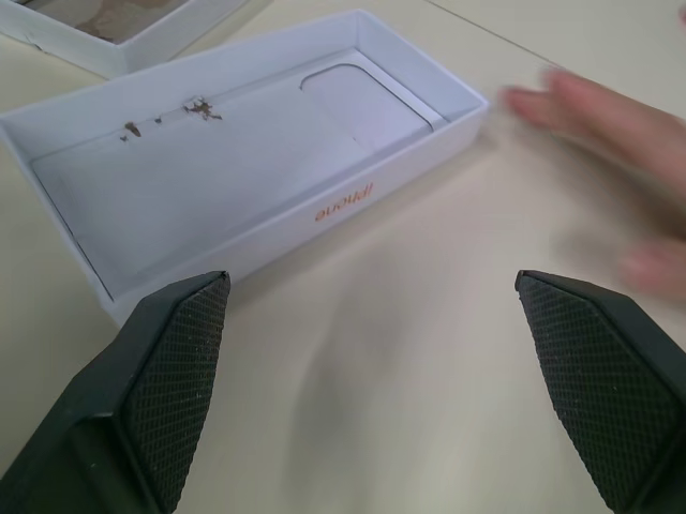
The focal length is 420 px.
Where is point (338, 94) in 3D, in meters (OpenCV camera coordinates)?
(0.000, -0.091, 0.237)

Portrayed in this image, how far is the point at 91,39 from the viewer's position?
0.655 ft

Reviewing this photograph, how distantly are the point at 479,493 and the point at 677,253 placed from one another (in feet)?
0.408

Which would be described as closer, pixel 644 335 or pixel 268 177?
pixel 644 335

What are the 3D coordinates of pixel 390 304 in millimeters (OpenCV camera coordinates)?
(21, 19, 165)

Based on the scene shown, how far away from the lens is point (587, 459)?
0.245 feet

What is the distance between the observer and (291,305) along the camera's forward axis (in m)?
0.159

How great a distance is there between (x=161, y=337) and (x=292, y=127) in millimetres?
170

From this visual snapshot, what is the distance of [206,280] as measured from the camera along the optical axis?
90 millimetres

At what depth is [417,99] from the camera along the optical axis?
24.5 centimetres

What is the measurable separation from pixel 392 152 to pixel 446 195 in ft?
0.119

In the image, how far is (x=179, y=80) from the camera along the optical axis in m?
0.205

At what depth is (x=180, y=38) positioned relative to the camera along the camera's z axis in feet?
0.762

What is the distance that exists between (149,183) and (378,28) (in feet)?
0.525

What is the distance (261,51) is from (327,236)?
4.57 inches

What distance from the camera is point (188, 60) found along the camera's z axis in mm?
201

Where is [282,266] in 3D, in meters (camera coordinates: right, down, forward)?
(-0.022, 0.004, 0.168)

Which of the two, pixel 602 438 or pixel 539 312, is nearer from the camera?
pixel 602 438

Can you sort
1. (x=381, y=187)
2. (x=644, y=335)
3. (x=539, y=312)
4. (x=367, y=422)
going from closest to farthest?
(x=644, y=335) < (x=539, y=312) < (x=367, y=422) < (x=381, y=187)

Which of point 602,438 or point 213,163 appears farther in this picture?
point 213,163

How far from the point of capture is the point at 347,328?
0.157m

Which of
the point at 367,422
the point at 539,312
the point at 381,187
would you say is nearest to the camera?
the point at 539,312

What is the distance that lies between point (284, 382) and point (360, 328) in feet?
0.114
